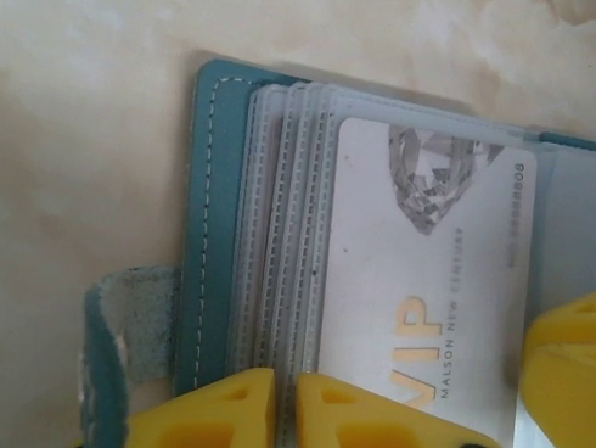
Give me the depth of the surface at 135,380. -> 8.7 cm.
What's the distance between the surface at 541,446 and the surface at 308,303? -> 7.9 cm.
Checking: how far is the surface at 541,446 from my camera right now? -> 12.4 cm.
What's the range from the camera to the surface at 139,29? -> 9.1 cm.
